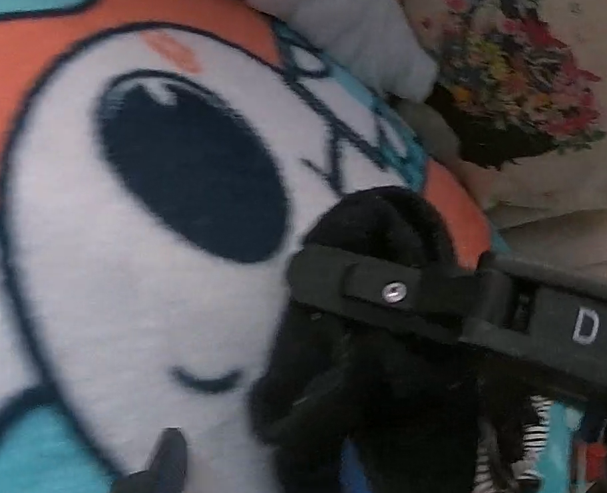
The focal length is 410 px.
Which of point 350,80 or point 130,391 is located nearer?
point 130,391

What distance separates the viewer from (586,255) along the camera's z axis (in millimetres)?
463

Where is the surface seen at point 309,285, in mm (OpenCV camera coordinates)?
(2, 11, 117)

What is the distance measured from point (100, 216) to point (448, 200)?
306 mm

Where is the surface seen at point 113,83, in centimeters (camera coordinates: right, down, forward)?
(-7.6, -7.2, 14.9)

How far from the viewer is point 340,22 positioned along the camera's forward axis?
25.5cm

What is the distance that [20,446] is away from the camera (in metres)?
0.08

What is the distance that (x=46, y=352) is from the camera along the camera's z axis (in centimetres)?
9.4

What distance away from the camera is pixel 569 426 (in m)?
0.53

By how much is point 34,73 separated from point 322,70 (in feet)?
0.66

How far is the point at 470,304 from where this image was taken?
7.6cm

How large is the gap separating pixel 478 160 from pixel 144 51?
0.29 meters

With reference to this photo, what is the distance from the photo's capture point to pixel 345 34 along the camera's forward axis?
0.27m

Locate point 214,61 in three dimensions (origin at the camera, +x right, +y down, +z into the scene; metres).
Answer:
(-0.044, -0.102, 0.202)

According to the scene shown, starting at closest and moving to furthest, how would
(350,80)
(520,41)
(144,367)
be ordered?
(144,367) → (520,41) → (350,80)

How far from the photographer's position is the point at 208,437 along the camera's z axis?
11.8 cm

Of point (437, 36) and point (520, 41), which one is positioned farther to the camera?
point (437, 36)

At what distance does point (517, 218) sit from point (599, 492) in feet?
1.43

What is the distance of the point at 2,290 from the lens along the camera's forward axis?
0.298ft

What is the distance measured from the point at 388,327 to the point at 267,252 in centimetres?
8.3

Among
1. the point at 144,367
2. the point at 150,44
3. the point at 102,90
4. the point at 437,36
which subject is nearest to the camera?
the point at 144,367

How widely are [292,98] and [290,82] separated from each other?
1.6 cm

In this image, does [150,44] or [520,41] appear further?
[520,41]
